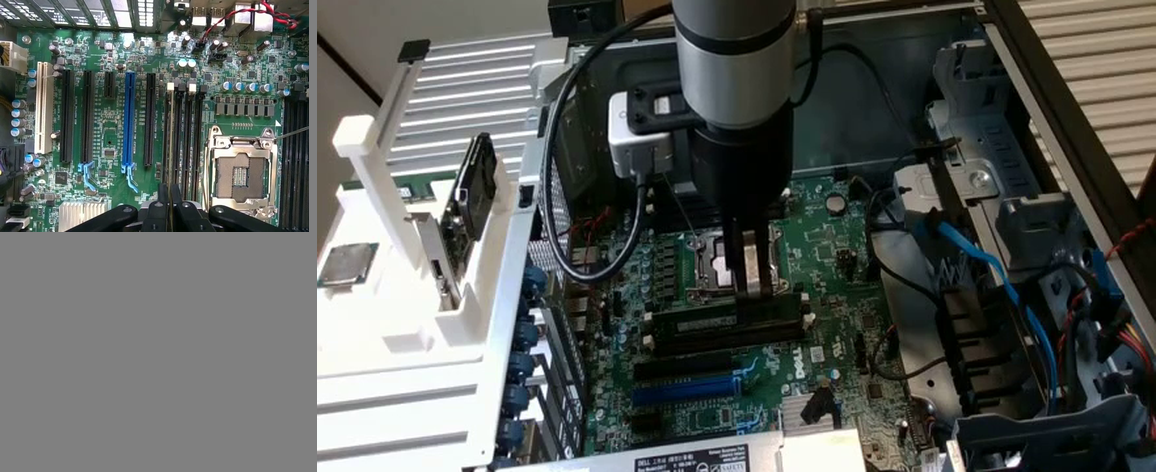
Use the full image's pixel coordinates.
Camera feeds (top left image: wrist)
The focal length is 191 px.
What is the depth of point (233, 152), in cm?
19.3
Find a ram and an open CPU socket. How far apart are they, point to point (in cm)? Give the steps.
Ram: at (169, 145), depth ≈ 19.3 cm
Open CPU socket: at (241, 176), depth ≈ 19.5 cm
Gap across the image ≈ 8.2 cm
Depth gap = 19.5 - 19.3 = 0.2 cm
Distance = √(gap across the image² + depth gap²) = √(8.2² + 0.2²) = 8.2 cm
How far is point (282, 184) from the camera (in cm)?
19.8
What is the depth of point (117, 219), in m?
0.084
